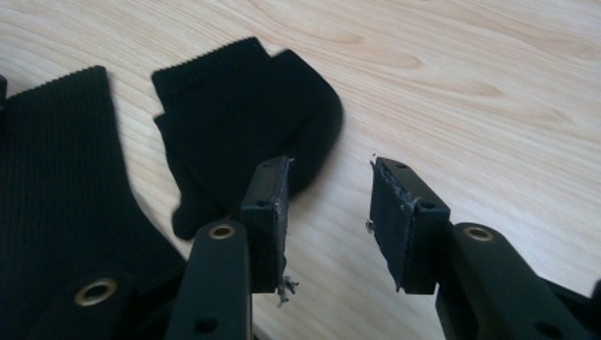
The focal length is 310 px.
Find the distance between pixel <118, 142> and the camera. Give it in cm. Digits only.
17.1
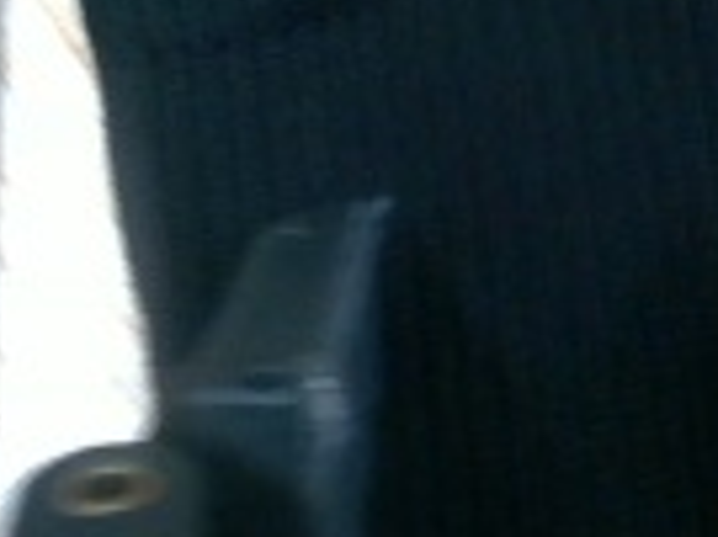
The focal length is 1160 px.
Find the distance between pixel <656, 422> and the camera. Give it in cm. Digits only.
9.4
